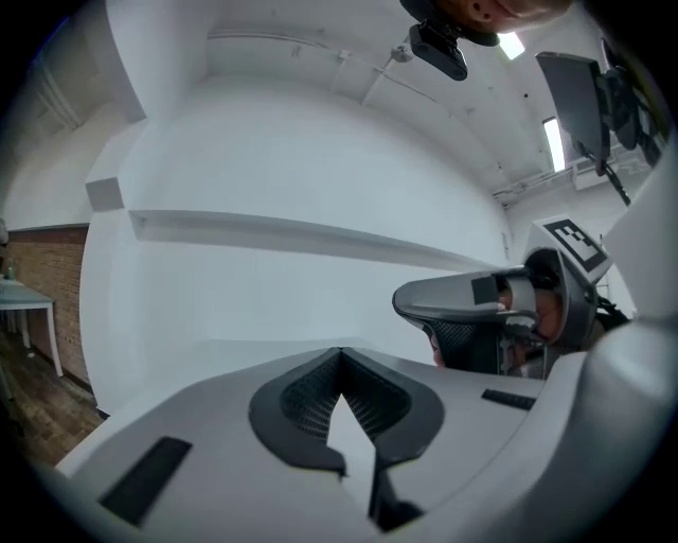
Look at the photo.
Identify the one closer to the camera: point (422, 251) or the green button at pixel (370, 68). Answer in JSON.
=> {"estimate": null}
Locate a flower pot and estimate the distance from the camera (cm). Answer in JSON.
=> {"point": null, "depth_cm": null}
Estimate the camera's range to the long ledge at pixel (317, 239). (in cm) Answer in JSON.
=> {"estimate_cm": 56.5}
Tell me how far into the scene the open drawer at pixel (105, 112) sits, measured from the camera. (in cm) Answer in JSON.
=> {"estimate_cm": null}
